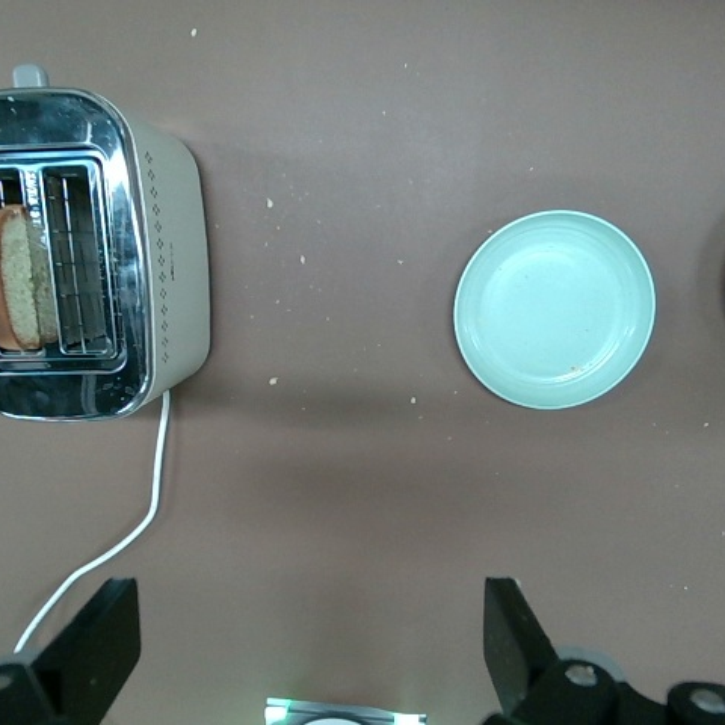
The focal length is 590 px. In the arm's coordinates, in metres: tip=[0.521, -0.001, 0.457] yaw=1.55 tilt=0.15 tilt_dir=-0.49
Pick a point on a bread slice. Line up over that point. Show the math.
Bread slice: pixel (11, 268)
Going straight down, the gripper lands at: (370, 332)
Gap right in the picture ~ -0.243 m
Gap up in the picture ~ 0.082 m
Picture right, in the arm's axes = (cos(yaw), sin(yaw)) = (cos(1.55), sin(1.55)) = (0.021, 1.000)
Picture up, in the arm's axes = (-sin(yaw), cos(yaw)) = (-1.000, 0.021)
Move = gap right * picture right + gap up * picture up = -0.243 * (0.021, 1.000) + 0.082 * (-1.000, 0.021) = (-0.087, -0.241) m
Goal = tip + move = (0.521, -0.001) + (-0.087, -0.241) = (0.434, -0.242) m
Distance to move = sqrt((-0.087)**2 + (-0.241)**2) = 0.256 m
Lined up before moving (within 0.02 m)? 0.256 >= 0.02, so no
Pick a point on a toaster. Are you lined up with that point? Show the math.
Toaster: pixel (106, 185)
Going straight down, the gripper lands at: (370, 332)
Gap right in the picture ~ -0.184 m
Gap up in the picture ~ 0.139 m
Picture right, in the arm's axes = (cos(yaw), sin(yaw)) = (cos(1.55), sin(1.55)) = (0.021, 1.000)
Picture up, in the arm's axes = (-sin(yaw), cos(yaw)) = (-1.000, 0.021)
Move = gap right * picture right + gap up * picture up = -0.184 * (0.021, 1.000) + 0.139 * (-1.000, 0.021) = (-0.143, -0.181) m
Goal = tip + move = (0.521, -0.001) + (-0.143, -0.181) = (0.378, -0.182) m
Distance to move = sqrt((-0.143)**2 + (-0.181)**2) = 0.231 m
Lined up (within 0.02 m)? 0.231 >= 0.02, so no
